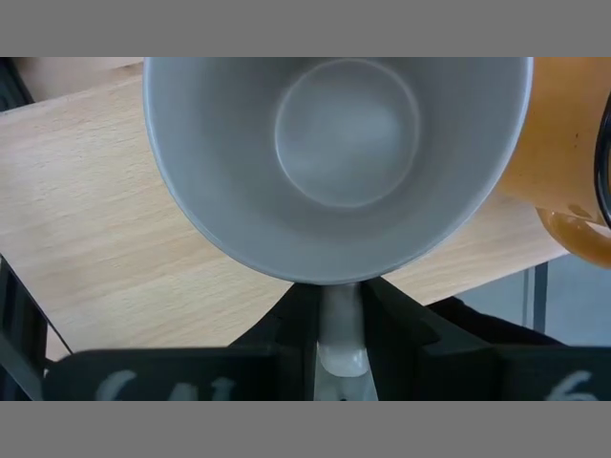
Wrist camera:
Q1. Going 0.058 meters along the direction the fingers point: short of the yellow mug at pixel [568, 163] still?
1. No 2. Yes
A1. 1

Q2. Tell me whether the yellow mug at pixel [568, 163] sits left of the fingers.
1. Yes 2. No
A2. 2

